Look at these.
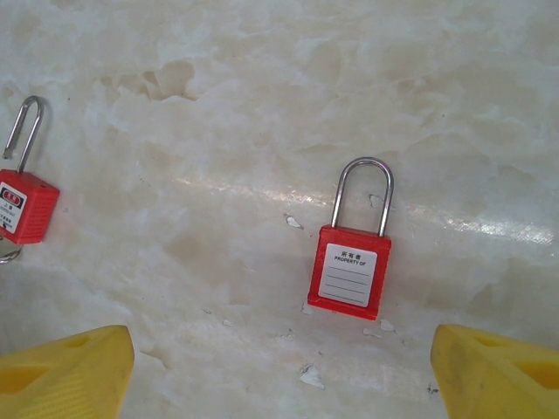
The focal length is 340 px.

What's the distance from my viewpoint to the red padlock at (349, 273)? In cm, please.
18.5 centimeters.

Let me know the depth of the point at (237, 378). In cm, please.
22.6 centimeters.

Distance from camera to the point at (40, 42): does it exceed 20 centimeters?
Yes.

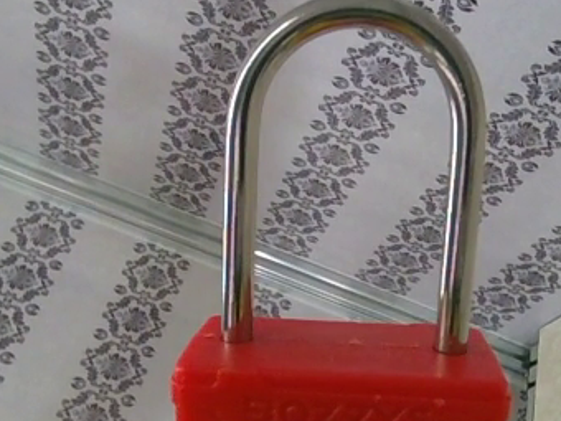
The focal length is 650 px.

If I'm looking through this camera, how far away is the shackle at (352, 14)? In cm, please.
7.9 centimeters.

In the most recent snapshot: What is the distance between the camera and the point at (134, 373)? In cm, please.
71.6 centimeters.

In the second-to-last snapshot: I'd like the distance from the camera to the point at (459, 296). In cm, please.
18.9 centimeters.

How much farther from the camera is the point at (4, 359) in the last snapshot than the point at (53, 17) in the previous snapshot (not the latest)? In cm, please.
42.7 centimeters.

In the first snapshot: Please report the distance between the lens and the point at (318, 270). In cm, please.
19.0 centimeters.

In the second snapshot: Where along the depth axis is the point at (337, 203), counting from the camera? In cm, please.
71.1 centimeters.

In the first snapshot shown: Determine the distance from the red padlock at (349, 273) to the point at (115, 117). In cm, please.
19.6 centimeters.

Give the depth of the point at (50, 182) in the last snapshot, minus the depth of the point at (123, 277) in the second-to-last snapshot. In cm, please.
53.7 centimeters.

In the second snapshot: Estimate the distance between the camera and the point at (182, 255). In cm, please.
80.4 centimeters.

